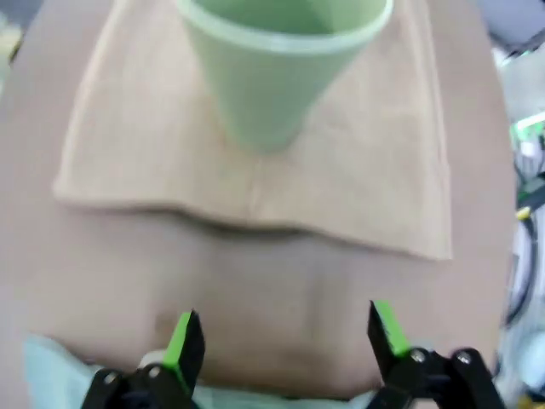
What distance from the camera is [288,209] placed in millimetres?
231

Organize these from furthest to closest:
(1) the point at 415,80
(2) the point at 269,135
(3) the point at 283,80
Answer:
1. (1) the point at 415,80
2. (2) the point at 269,135
3. (3) the point at 283,80

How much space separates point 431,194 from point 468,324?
0.143 metres

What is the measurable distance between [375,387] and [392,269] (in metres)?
0.113

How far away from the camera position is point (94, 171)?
0.212m

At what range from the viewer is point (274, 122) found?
168 mm

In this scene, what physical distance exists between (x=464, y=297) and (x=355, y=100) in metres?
0.221

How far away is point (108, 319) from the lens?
0.726 ft

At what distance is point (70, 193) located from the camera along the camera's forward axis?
0.223m

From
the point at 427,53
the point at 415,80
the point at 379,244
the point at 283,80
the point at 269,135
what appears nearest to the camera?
the point at 283,80

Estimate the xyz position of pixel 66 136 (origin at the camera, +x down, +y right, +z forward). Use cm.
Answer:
(-6.6, -18.7, 23.3)

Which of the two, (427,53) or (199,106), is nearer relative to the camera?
(199,106)

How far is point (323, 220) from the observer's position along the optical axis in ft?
0.753

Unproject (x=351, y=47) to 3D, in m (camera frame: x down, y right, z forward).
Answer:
(-0.055, 0.027, 0.092)

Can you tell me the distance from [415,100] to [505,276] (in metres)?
0.218

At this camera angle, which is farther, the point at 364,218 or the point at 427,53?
the point at 427,53

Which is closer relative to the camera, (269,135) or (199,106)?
(269,135)

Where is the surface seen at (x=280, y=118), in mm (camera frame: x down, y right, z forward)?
(-50, 5, 162)

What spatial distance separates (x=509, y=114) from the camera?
0.437m

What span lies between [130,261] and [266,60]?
0.197 meters

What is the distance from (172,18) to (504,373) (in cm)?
76.0

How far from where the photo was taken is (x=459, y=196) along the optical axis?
0.269 meters

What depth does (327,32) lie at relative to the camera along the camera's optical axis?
156mm
